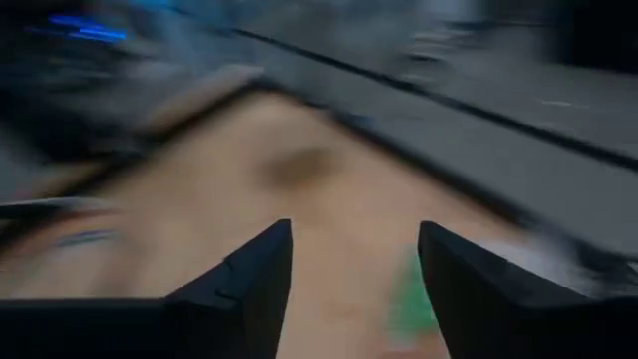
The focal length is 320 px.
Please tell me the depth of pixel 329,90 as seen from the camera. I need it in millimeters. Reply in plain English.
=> From where the picture was taken, pixel 329,90 is about 2020mm away.
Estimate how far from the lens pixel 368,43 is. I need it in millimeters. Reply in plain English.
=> The z-distance from the camera to pixel 368,43 is 2356mm.
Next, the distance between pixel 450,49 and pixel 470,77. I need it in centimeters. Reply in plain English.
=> A straight line from pixel 450,49 to pixel 470,77 would be 35.9cm long.
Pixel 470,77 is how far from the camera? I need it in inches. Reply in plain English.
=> From where the picture was taken, pixel 470,77 is about 71.3in away.
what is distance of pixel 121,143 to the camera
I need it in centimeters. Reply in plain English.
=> From the lens, pixel 121,143 is about 63.1cm away.
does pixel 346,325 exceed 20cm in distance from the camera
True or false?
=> true
